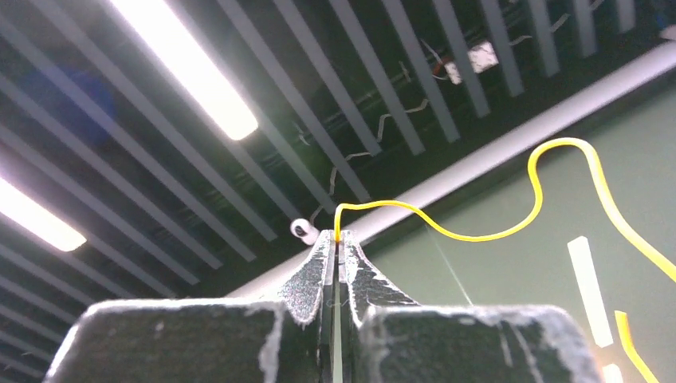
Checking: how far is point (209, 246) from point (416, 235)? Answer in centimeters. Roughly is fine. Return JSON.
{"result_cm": 91}

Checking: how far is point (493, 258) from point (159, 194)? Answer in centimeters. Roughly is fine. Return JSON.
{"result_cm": 130}

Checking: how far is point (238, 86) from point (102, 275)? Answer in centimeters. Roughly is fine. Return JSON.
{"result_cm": 109}

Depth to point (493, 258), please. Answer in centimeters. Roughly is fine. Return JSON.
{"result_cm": 113}

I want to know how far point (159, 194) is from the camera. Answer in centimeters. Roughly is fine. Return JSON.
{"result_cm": 141}

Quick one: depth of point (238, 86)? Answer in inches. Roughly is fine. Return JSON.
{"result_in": 46}

